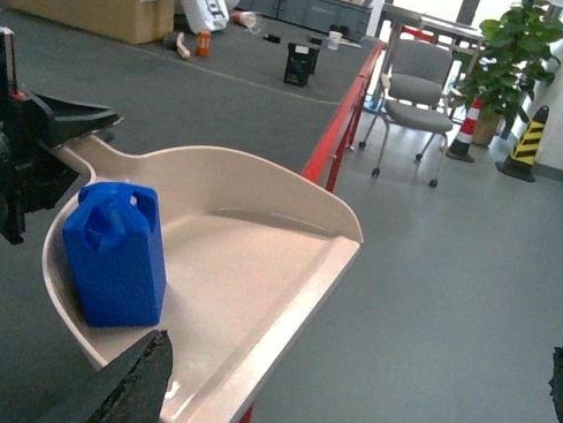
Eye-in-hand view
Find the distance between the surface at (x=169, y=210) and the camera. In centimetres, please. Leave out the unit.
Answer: 41.5
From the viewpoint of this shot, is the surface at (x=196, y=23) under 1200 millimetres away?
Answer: No
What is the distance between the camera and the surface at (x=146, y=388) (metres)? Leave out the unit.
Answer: 0.087
